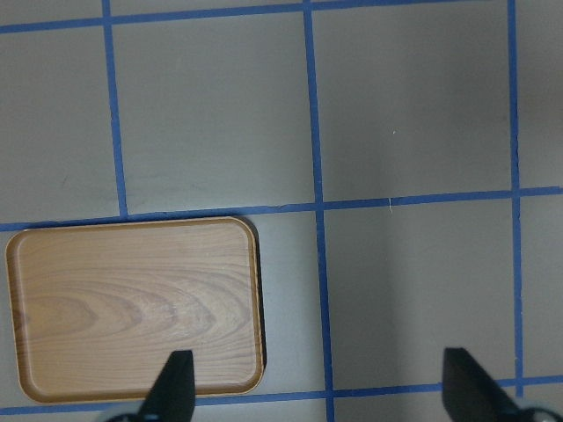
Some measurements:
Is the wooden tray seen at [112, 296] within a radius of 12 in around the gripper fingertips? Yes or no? no
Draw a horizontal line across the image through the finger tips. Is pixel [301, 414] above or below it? below
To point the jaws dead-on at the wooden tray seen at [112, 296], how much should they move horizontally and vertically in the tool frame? 9.0 in to the left, 3.4 in down
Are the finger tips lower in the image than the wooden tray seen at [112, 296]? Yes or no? yes
